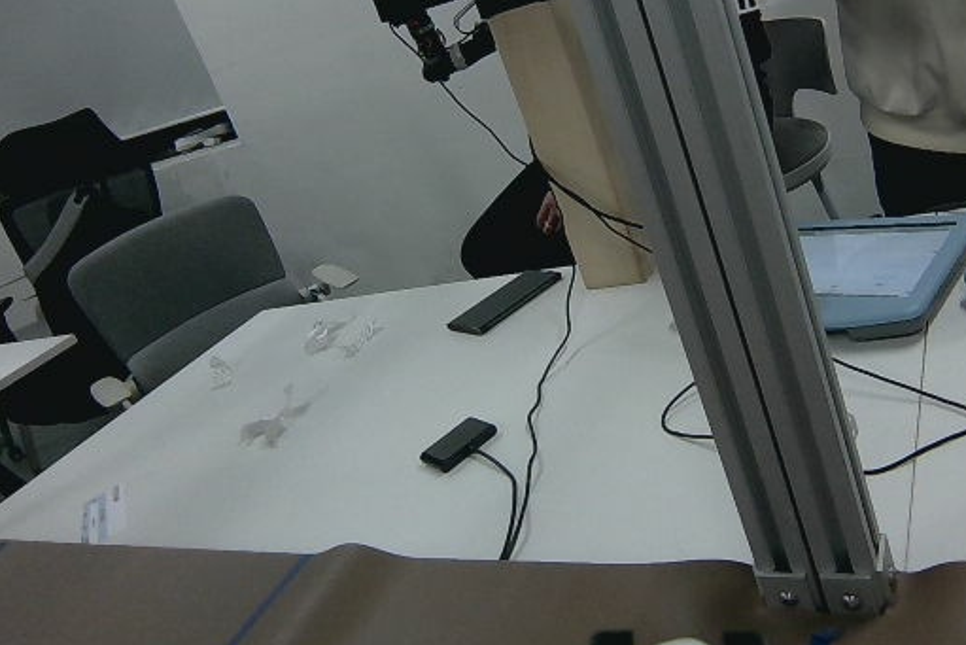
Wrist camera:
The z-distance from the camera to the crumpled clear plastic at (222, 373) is 1.387 meters.
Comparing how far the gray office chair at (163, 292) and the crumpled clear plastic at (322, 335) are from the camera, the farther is the gray office chair.
